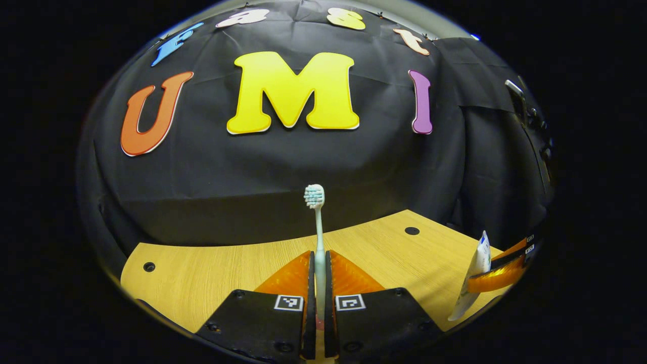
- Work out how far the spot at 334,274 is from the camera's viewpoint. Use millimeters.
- Somewhere near 98 millimeters.
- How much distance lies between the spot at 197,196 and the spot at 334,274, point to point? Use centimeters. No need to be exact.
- That's roughly 39 centimeters.
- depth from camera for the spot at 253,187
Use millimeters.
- Estimated at 368 millimeters.
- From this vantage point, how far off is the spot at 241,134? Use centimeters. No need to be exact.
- Close to 33 centimeters.
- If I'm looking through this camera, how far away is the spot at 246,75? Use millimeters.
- The camera is 279 millimeters from the spot at 246,75.
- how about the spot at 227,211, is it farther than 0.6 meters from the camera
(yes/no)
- no
